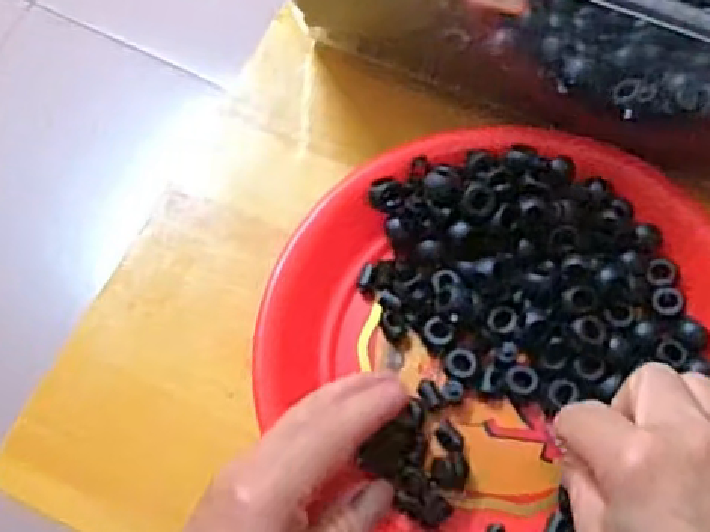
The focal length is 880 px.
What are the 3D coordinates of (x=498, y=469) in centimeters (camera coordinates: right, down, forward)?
(6.5, 9.3, 39.8)

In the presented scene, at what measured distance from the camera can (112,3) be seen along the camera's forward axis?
4.241 ft

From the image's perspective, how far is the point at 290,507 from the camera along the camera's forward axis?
0.31 metres

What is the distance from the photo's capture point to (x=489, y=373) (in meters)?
0.41

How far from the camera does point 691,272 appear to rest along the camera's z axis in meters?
0.41

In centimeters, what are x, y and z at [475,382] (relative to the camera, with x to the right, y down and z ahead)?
(5.6, 5.4, 40.6)

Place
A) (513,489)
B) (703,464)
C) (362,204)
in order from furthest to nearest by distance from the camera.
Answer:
1. (362,204)
2. (513,489)
3. (703,464)

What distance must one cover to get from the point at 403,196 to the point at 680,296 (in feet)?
0.46

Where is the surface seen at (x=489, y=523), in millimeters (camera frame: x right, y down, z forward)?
(60, 115, 390)

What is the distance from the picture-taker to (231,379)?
433 millimetres

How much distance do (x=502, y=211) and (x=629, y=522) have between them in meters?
0.16

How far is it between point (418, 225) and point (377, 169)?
35 mm

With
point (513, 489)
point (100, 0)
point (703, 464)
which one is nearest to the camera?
point (703, 464)

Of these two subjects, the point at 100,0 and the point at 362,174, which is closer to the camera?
the point at 362,174

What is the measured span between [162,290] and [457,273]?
0.481 ft

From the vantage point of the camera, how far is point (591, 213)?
0.41 m

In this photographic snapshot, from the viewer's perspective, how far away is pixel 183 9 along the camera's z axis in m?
1.35

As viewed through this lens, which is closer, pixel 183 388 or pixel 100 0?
pixel 183 388

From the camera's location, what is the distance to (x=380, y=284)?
43.0cm

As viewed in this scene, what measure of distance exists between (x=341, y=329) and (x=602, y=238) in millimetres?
132

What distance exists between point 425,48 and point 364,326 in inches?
5.64

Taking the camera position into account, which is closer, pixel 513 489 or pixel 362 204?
pixel 513 489

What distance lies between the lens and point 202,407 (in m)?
0.43
